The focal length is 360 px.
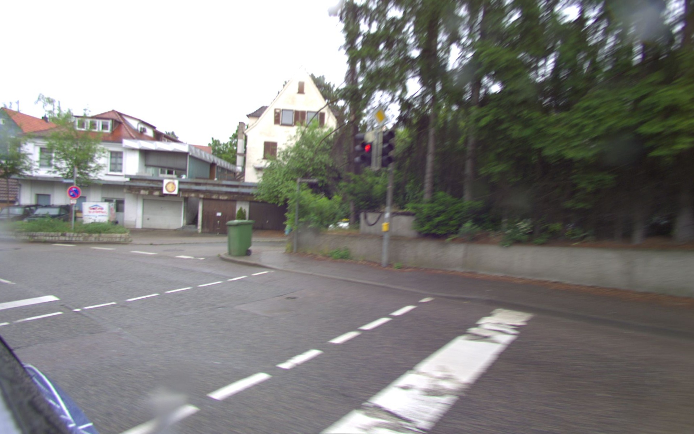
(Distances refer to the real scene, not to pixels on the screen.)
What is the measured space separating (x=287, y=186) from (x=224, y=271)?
14749 millimetres

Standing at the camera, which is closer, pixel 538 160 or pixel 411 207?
pixel 538 160

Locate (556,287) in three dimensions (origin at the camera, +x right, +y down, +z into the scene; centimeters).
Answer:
(399, 130, 671)

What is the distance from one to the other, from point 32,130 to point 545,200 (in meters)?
53.8

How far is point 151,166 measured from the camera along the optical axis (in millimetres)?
29331

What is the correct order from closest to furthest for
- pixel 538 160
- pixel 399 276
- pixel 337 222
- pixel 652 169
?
pixel 652 169, pixel 538 160, pixel 399 276, pixel 337 222

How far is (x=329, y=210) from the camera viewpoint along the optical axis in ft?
38.2

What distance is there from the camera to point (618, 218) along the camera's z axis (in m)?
6.50

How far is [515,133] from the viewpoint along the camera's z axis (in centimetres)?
679

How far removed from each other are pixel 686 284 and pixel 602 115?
2833 millimetres

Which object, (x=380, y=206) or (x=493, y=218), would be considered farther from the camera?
(x=380, y=206)

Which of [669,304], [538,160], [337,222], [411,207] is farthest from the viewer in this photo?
[337,222]

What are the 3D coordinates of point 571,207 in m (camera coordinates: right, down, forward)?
(4.21, -0.14, 6.61)

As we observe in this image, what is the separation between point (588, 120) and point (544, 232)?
2.27m

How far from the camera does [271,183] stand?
75.5 ft

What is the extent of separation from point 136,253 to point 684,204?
17.5m

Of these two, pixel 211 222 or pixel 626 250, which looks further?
pixel 211 222

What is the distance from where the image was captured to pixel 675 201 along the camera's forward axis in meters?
6.01

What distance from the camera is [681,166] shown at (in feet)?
20.7

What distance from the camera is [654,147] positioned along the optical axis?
6.22m

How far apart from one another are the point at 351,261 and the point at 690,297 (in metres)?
6.77

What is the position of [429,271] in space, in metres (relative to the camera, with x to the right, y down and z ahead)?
(2.11, 1.31, 8.63)

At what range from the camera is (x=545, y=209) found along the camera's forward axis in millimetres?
7244
